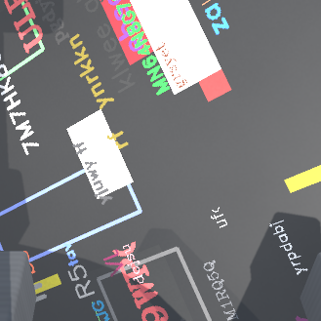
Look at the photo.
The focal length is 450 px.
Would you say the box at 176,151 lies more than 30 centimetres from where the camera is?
No
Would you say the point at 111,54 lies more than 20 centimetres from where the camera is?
No
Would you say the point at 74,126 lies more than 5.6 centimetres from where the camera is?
Yes
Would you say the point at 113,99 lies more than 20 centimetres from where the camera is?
No
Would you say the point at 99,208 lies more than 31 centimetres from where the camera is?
No
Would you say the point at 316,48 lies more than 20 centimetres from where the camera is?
No
